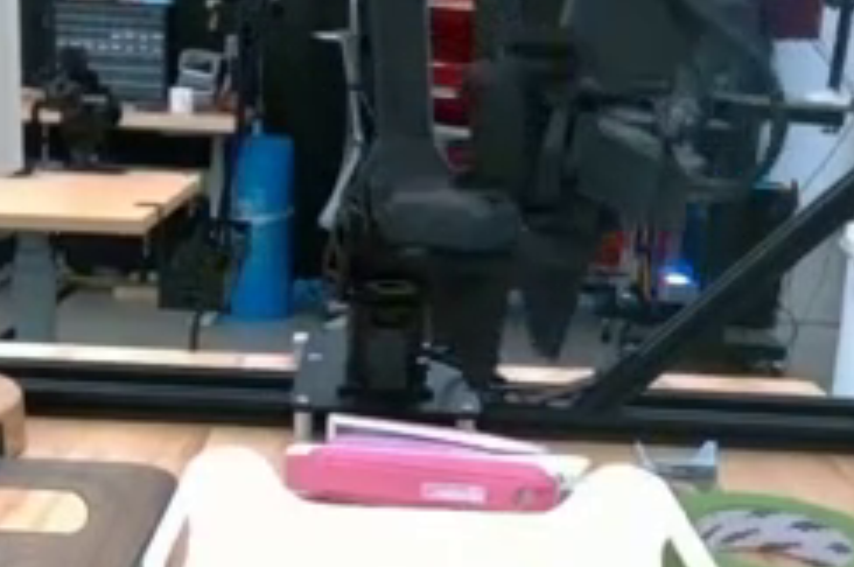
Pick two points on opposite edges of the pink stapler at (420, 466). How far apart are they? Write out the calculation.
Physical size ~ 12.4 cm
Edges: (289, 453), (571, 482)
Size in pixels = sqrt((571 - 289)**2 + (482 - 453)**2) = 283 px
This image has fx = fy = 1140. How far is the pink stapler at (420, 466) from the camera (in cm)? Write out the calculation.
Distance from the camera = focal length * physical size / size in pixels = 1140 * 12.4 / 283 = 50.0 cm
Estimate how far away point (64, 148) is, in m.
2.505
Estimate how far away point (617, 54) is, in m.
0.467
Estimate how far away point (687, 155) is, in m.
0.518
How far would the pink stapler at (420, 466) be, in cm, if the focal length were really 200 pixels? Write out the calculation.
Distance from the camera = focal length * physical size / size in pixels = 200 * 12.4 / 283 = 8.8 cm
